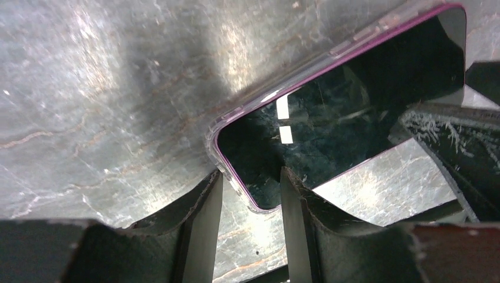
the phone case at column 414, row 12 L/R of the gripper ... Right.
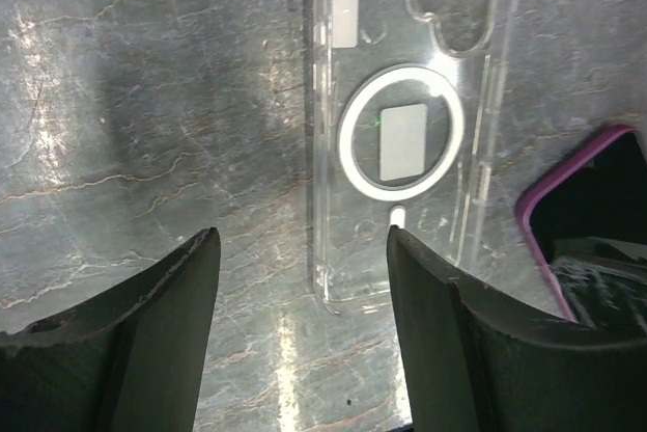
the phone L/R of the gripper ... Right.
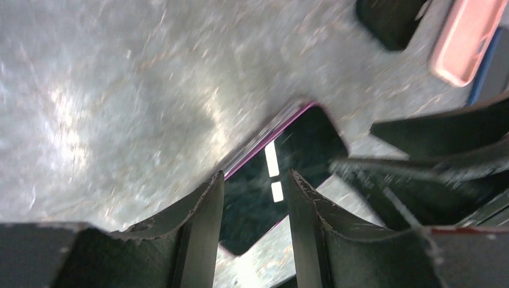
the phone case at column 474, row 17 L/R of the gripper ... Right.
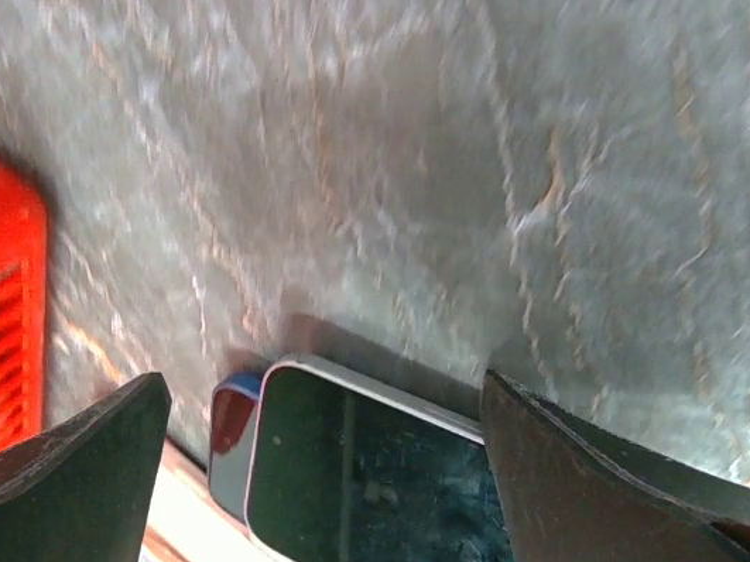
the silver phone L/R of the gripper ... Right.
